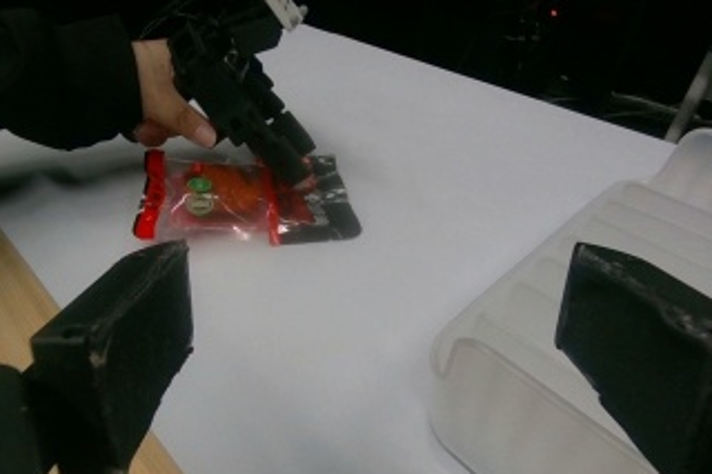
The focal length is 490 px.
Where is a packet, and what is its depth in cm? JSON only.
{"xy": [208, 196], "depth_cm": 35.1}
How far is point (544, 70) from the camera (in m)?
1.991
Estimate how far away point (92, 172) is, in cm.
41.8
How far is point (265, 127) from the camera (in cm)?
34.3
